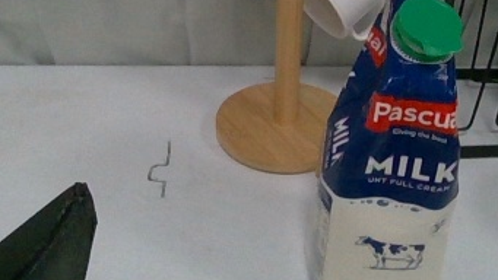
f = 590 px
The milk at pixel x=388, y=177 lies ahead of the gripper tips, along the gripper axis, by 0.149 metres.
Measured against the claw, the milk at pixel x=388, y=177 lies right.
